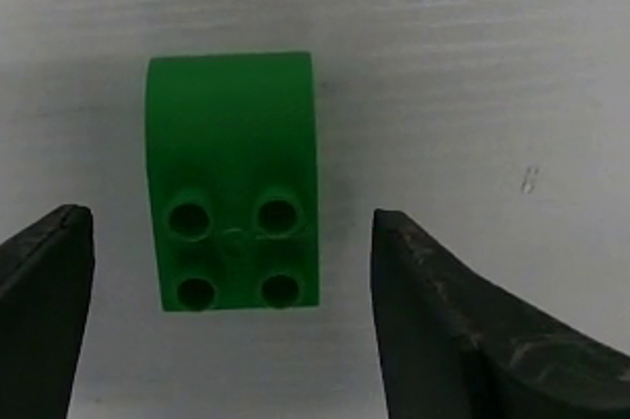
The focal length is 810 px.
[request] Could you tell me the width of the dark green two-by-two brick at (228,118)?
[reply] Just about 3.1 cm.
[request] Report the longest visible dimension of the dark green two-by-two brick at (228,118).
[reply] Somewhere around 4.9 cm.
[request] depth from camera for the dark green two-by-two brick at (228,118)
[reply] It's 14.8 cm away.
